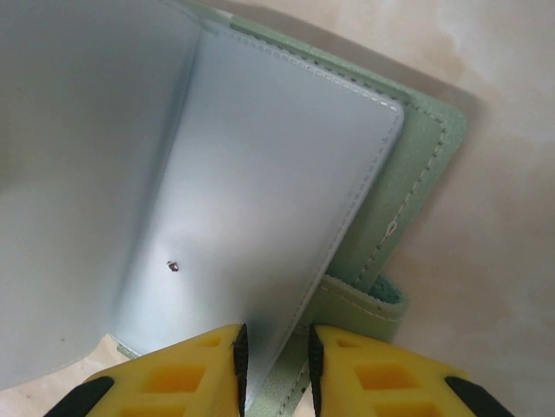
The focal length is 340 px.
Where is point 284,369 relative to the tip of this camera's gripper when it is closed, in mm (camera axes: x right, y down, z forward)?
(1, 8, 1)

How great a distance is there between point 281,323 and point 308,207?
0.033 metres

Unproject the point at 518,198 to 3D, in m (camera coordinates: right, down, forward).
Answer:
(0.053, -0.003, 0.074)

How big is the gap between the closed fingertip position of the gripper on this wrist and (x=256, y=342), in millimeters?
7

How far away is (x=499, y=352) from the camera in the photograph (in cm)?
8.0

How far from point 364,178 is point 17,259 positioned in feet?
0.253

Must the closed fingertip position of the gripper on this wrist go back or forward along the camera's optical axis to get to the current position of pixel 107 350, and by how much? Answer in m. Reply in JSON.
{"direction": "forward", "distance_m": 0.028}

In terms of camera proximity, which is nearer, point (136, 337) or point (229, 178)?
point (229, 178)

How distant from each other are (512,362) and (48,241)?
4.34 inches

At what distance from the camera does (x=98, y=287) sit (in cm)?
9.6

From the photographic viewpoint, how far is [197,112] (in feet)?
0.285

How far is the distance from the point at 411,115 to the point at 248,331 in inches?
2.72

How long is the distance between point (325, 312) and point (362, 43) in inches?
2.58

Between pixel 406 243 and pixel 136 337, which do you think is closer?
pixel 406 243

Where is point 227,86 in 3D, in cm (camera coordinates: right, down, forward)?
(-1.2, -3.1, 8.3)

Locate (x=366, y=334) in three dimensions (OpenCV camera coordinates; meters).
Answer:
(0.022, 0.030, 0.082)

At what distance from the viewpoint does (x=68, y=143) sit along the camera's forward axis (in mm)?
68

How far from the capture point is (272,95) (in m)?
0.080

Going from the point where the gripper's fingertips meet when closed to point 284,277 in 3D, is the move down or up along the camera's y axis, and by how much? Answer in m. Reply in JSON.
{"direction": "up", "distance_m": 0.019}

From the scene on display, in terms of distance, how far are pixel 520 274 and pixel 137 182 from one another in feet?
0.312

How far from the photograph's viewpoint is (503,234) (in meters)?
0.076

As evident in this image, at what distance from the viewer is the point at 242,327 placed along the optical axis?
0.288 feet

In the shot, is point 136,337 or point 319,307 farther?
point 136,337

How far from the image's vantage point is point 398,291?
0.084 m

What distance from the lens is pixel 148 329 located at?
0.107 metres
